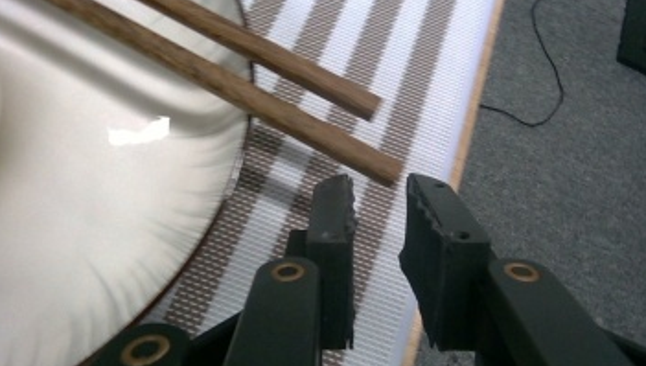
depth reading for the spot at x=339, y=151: 89 mm
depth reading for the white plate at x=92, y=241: 119 mm
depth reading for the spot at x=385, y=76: 160 mm
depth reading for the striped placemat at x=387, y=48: 165 mm
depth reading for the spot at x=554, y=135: 939 mm
